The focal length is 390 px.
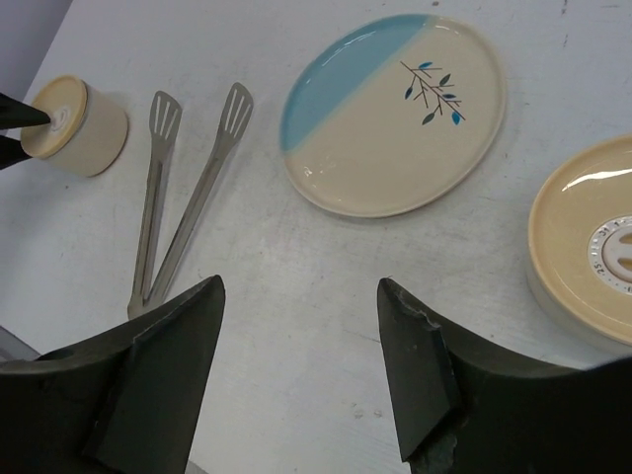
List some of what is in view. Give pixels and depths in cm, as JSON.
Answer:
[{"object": "counter", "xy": [295, 297], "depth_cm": 34.7}]

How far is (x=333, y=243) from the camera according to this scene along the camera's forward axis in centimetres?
34.7

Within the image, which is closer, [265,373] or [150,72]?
[265,373]

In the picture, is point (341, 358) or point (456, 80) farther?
point (456, 80)

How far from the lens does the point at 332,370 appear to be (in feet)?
1.03

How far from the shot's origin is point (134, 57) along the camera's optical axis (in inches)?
22.68

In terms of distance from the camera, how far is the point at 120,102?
1.829 feet

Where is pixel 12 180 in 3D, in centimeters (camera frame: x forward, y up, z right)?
(62.6, 10.3, -49.8)

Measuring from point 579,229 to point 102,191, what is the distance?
0.53 m

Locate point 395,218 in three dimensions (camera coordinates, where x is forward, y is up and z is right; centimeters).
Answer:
(32.8, 2.1, 6.7)

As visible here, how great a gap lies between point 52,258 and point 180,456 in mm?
525

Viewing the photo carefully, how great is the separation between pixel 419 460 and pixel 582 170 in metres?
0.20

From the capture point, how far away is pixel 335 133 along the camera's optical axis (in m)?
0.37

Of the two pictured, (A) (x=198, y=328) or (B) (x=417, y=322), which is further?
(A) (x=198, y=328)

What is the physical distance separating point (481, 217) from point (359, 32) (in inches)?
9.05

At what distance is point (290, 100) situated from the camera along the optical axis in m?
0.40

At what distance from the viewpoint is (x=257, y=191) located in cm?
40.1

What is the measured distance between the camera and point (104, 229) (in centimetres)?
48.9
